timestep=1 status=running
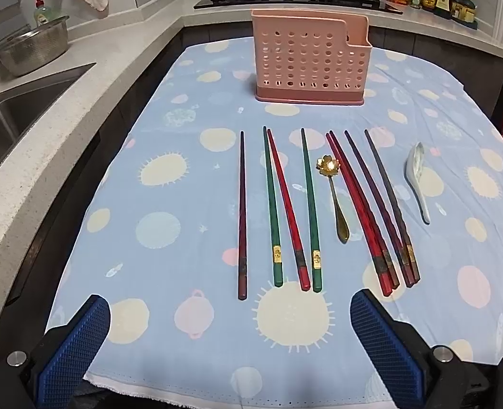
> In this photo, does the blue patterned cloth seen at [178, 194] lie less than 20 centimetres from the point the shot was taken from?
No
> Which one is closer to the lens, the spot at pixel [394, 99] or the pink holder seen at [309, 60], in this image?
The pink holder seen at [309, 60]
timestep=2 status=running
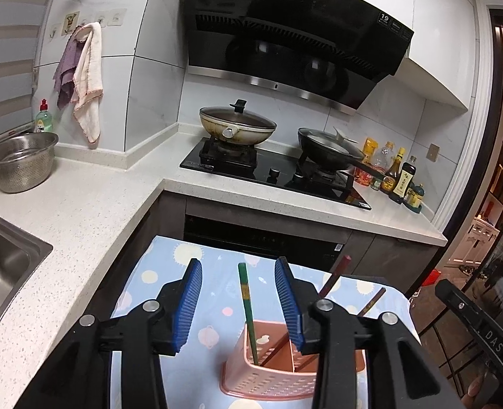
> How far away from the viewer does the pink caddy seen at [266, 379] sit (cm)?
19.3 centimetres
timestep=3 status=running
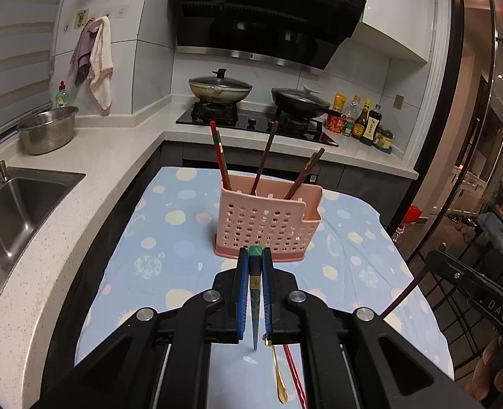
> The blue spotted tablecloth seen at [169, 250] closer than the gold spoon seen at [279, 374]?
No
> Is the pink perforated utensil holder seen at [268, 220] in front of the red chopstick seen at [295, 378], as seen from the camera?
No
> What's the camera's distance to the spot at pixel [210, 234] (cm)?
44.2 centimetres
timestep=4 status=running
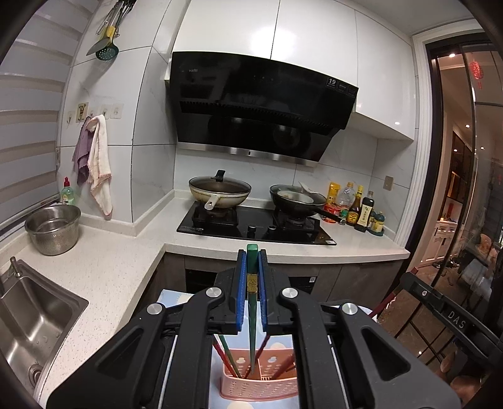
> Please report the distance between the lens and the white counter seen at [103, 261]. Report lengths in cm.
47.5 centimetres
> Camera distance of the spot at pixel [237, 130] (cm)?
102.1 centimetres
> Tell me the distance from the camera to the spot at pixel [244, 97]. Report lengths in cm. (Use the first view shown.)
47.2 centimetres
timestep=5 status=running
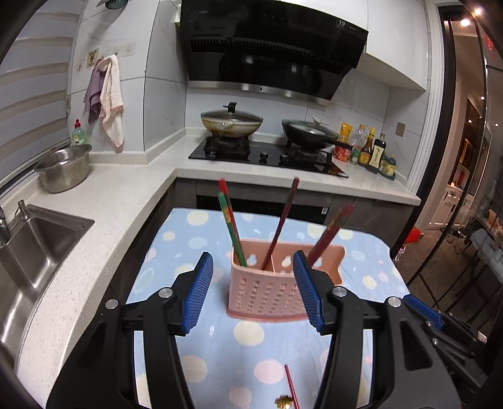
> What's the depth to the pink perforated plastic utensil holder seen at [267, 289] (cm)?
25.9 centimetres
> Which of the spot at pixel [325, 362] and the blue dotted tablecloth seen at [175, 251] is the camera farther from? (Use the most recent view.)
The blue dotted tablecloth seen at [175, 251]
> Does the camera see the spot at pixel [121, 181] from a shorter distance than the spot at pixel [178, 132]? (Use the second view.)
Yes
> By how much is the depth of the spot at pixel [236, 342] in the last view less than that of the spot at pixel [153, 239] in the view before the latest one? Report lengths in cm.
41.6 centimetres
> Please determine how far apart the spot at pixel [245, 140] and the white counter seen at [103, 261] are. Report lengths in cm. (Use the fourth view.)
93.0 centimetres
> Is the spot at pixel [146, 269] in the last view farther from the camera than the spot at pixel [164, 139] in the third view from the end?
No
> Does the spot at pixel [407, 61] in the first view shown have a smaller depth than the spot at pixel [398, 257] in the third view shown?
No
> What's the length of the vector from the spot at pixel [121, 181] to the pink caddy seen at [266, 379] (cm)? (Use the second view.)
58.9 centimetres
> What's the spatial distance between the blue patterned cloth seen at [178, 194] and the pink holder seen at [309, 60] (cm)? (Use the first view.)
27.7 centimetres
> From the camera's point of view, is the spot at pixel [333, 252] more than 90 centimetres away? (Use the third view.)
No
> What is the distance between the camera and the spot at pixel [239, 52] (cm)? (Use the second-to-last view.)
66.0 centimetres
